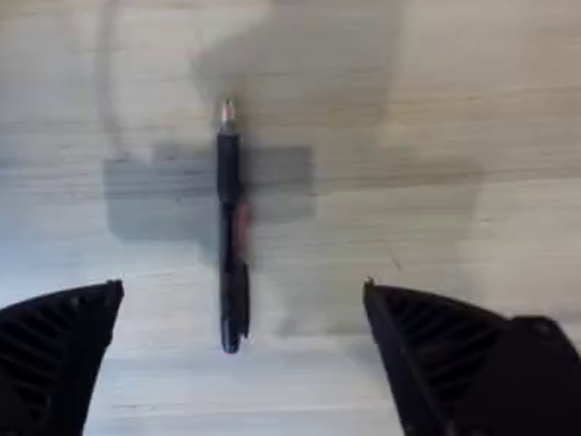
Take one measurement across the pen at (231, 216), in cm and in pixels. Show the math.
Real size: about 14.2 cm
Opposite edges: (229, 100), (235, 352)
Size in the image = sqrt((235 - 229)^2 + (352 - 100)^2) = 252 px
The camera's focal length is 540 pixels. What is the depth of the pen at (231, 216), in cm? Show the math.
Depth = focal length * real size / size in the image = 540 * 14.2 / 252 = 30.4 cm
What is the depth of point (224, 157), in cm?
26.7
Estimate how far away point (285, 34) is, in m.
0.251
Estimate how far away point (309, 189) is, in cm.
28.3
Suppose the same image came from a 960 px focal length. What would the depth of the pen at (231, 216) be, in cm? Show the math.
Depth = focal length * real size / size in the image = 960 * 14.2 / 252 = 54.1 cm
